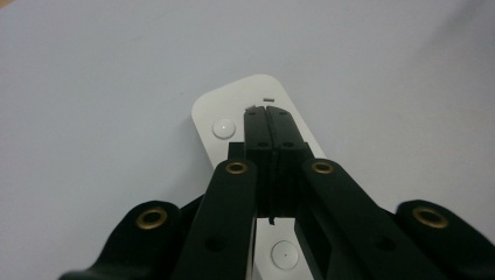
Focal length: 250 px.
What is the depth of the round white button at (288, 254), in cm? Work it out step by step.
Real size ≈ 1.4 cm
Opposite edges: (272, 254), (298, 254)
Size in pixels = 298 - 272 = 26 px
Distance = focal length * real size / size in pixels = 250 * 1.4 / 26 = 13.5 cm
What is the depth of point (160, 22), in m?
0.249
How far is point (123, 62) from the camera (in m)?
0.229
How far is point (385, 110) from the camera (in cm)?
20.6
